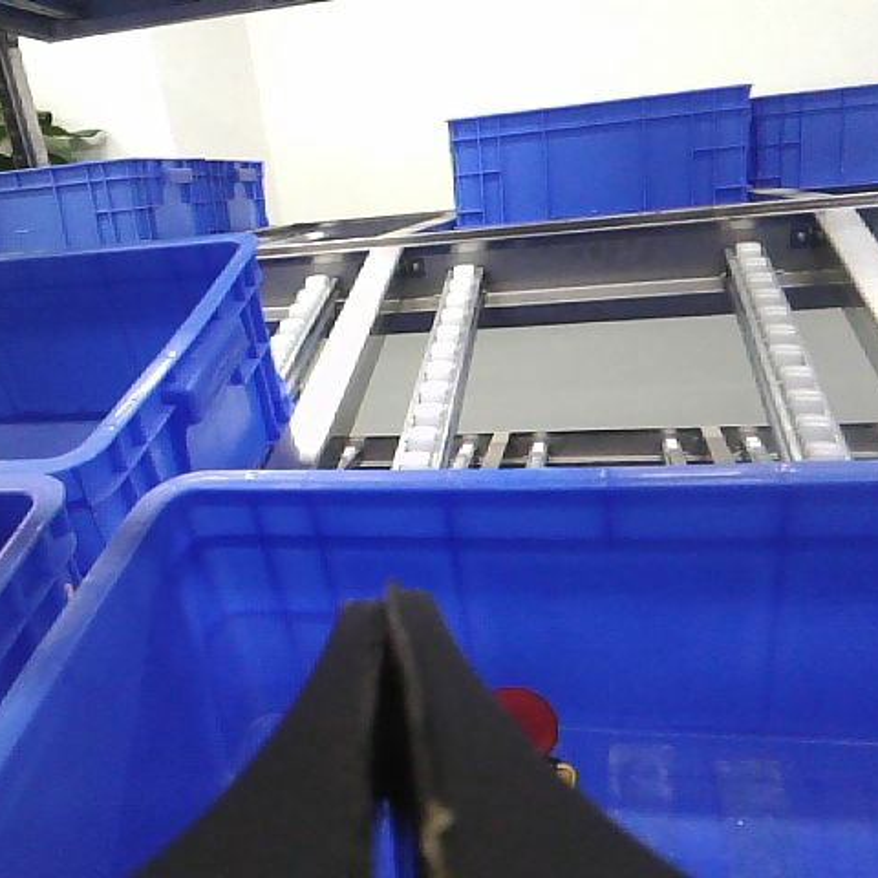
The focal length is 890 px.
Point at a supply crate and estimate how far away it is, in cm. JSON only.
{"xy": [664, 150], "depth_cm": 122.6}
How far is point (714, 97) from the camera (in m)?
1.20
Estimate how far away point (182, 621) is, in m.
0.42
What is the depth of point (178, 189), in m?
1.58
